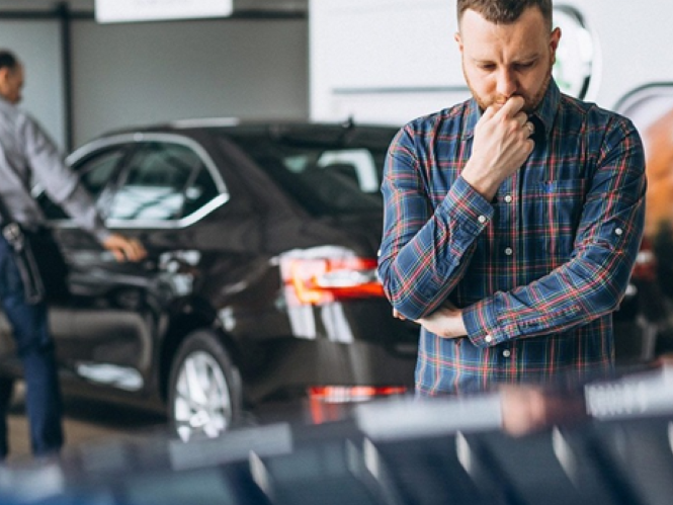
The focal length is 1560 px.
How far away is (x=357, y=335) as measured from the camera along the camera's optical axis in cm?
583

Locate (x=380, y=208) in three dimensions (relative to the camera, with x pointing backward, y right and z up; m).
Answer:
(-6.23, 0.17, 0.17)

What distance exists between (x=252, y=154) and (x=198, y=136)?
42cm

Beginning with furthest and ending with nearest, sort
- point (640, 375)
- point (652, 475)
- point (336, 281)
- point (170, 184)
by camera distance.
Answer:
point (170, 184)
point (336, 281)
point (640, 375)
point (652, 475)

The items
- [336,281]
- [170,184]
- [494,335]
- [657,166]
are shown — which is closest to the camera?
[494,335]

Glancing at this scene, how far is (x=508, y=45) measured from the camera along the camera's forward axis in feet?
9.05

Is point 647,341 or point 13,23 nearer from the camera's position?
point 647,341

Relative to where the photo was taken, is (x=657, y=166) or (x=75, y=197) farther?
(x=657, y=166)

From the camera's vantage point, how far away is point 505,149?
2778 mm

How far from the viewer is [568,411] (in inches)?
63.7

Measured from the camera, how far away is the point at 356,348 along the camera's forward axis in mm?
5841

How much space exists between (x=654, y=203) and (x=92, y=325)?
5.44 metres

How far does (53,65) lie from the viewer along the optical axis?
1852 centimetres

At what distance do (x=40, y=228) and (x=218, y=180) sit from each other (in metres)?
0.84

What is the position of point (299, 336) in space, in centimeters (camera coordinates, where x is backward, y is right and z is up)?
(-601, -14, -32)

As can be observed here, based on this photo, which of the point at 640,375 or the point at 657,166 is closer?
the point at 640,375

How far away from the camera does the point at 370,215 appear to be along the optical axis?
6116mm

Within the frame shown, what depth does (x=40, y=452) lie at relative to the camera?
682 centimetres

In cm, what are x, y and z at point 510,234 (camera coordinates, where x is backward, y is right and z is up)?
(-288, 32, 3)

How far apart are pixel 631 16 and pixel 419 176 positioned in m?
6.82

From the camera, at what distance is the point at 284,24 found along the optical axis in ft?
67.3

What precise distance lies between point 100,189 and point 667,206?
5315 mm

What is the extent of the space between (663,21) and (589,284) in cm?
672
